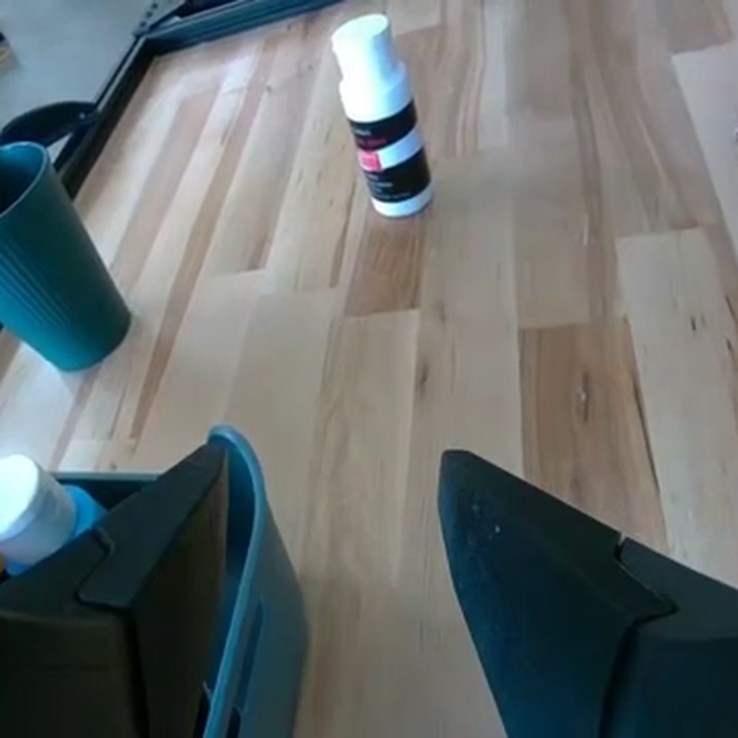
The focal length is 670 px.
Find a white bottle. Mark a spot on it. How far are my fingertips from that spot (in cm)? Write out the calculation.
Where the fingertips would meet: at (338, 490), depth ≈ 11.0 cm
White bottle: at (378, 119), depth ≈ 32.1 cm
Forward = object depth − fingertip depth = 32.1 − 11.0 = 21.1 cm
Right of the fingertips ≈ 3.9 cm
Down from the fingertips ≈ -14.2 cm
Distance = √(forward² + right² + down²) = √(21.1² + 3.9² + (-14.2)²) = 25.7 cm
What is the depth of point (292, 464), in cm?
28.9
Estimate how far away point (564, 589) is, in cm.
6.8
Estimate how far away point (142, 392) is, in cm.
35.2
